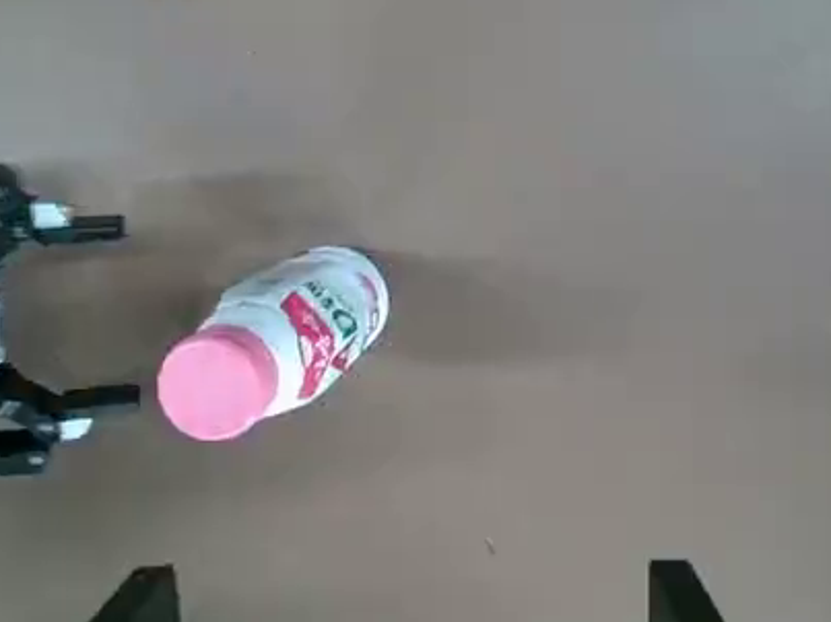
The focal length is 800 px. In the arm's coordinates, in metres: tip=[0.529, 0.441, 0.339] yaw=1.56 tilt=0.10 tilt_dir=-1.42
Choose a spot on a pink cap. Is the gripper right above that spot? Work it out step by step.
Pink cap: at (215, 384)
Going straight down, the gripper lands at: (505, 309)
Offset right in the picture: about -0.093 m
Offset up in the picture: about 0.005 m (measured in the arm's xy plane; from this camera angle, the point appears below the landing spot)
Picture right, in the arm's axes = (cos(yaw), sin(yaw)) = (cos(1.56), sin(1.56)) = (0.011, 1.000)
Picture up, in the arm's axes = (-sin(yaw), cos(yaw)) = (-1.000, 0.011)
Move = offset right * picture right + offset up * picture up = -0.093 * (0.011, 1.000) + 0.005 * (-1.000, 0.011) = (-0.006, -0.093) m
Goal = tip + move = (0.529, 0.441) + (-0.006, -0.093) = (0.523, 0.348) m
Length of the move = sqrt((-0.006)^2 + (-0.093)^2) = 0.093 m
Lined up (within 0.02 m)? 0.093 >= 0.02, so no
